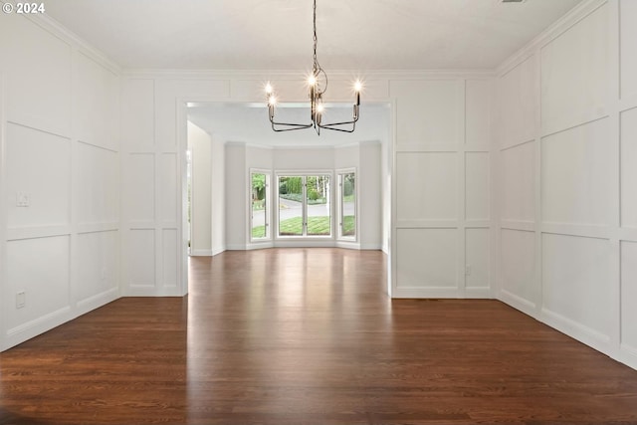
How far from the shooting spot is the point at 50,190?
11.8 ft

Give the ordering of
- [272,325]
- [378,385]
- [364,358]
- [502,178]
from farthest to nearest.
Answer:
1. [502,178]
2. [272,325]
3. [364,358]
4. [378,385]

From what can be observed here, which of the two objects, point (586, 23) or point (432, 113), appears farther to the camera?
point (432, 113)

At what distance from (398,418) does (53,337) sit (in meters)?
3.09

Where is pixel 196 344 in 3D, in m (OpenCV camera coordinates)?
(-1.03, 1.12, 3.19)

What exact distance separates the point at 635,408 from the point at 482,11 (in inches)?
126

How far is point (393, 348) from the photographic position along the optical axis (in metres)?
3.10

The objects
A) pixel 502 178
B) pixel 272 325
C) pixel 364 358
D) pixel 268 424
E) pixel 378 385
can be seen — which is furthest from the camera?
pixel 502 178

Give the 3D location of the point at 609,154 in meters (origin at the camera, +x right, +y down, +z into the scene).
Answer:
(2.29, -0.45, 2.97)

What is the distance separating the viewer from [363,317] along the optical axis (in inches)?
157

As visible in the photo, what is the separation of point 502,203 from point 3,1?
5.32 m

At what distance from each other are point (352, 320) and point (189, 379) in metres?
1.79

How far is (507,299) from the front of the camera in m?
4.58

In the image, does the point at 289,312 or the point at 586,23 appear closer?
the point at 586,23

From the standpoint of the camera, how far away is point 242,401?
2258mm

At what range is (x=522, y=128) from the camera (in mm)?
4211

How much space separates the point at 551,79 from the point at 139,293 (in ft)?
17.4

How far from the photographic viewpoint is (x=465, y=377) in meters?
2.56

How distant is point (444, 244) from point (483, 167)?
3.60ft

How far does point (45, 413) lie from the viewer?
2.12 meters

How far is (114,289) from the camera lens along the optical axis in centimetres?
475

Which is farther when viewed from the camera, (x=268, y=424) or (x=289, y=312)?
(x=289, y=312)

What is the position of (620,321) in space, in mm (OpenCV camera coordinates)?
(2299, 833, 2875)
